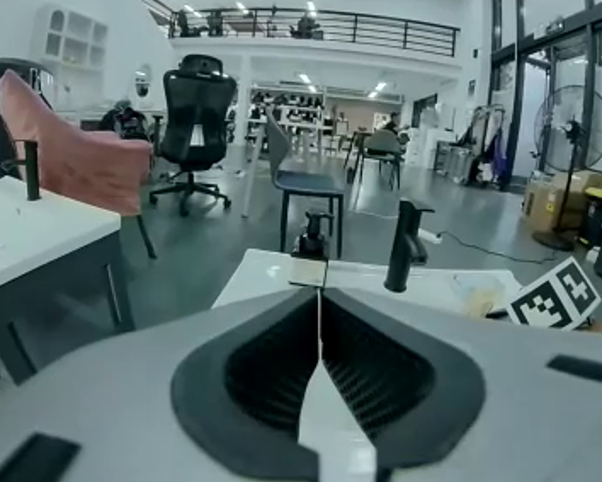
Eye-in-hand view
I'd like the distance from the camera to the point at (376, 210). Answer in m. Approx. 2.36 m
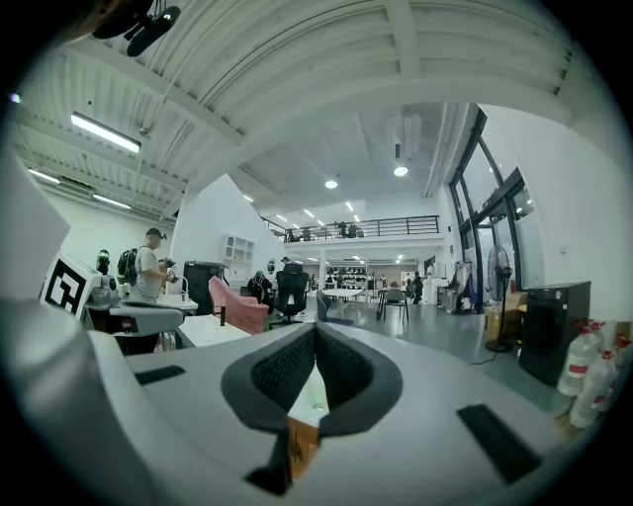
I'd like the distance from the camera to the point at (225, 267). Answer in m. Approx. 2.38 m
